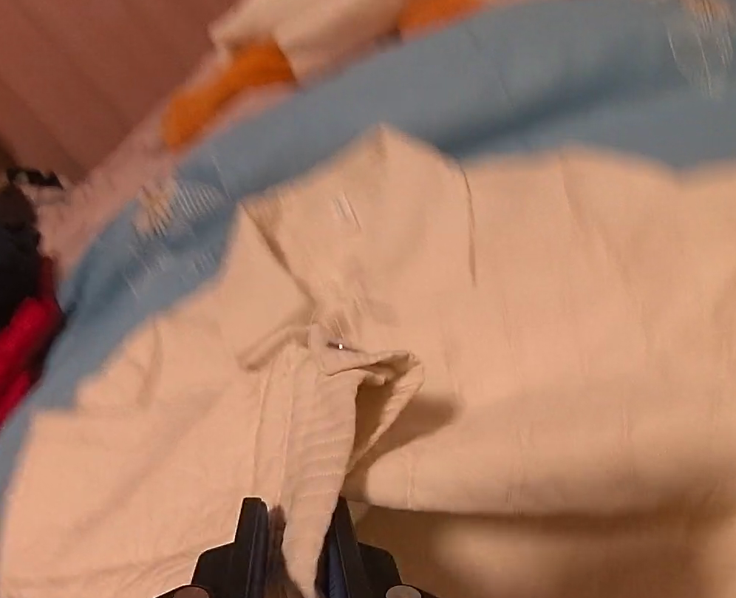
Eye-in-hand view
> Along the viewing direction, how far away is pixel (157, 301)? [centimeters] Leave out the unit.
43.9
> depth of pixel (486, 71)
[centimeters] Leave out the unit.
32.8
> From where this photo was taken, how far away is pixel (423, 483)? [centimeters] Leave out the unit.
14.3
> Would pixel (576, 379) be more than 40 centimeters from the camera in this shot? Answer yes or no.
no
